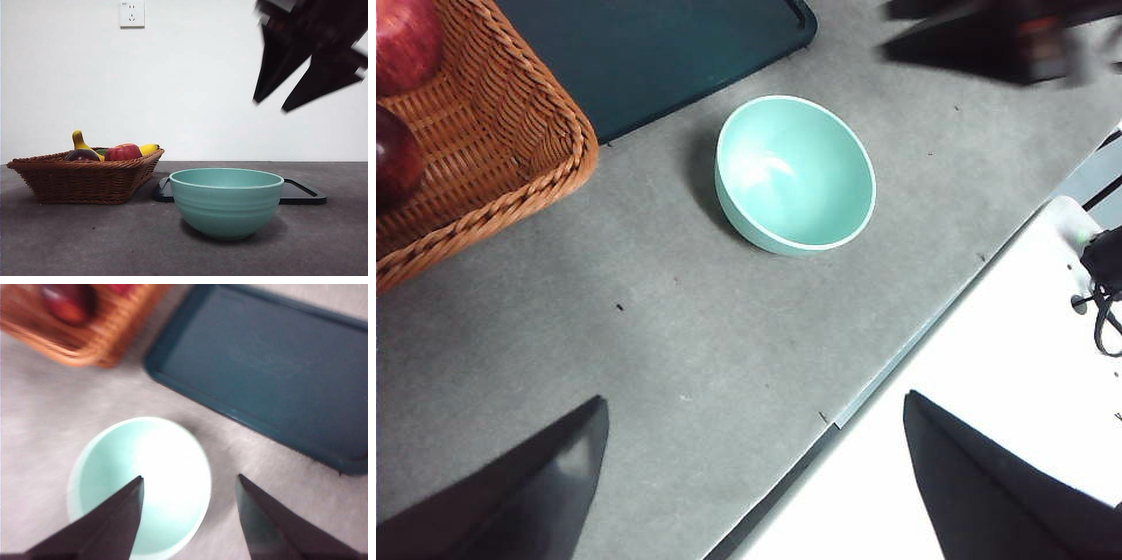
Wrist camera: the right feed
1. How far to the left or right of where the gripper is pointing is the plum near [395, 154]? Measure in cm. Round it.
From here, 19 centimetres to the left.
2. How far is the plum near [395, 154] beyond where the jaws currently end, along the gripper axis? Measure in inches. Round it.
That'd be 7 inches.
